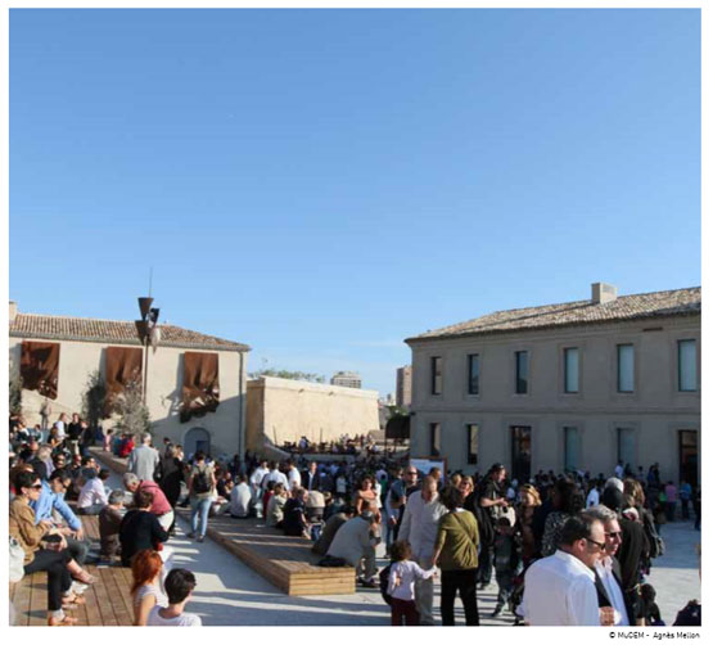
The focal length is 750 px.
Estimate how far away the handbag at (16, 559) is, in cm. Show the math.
Endpoints: (12, 537), (12, 583)
Real size ≈ 38.4 cm
Size in the image = 583 − 537 = 46 px
Distance = focal length × real size ÷ size in the image = 750 × 38.4 ÷ 46 = 626.1 cm
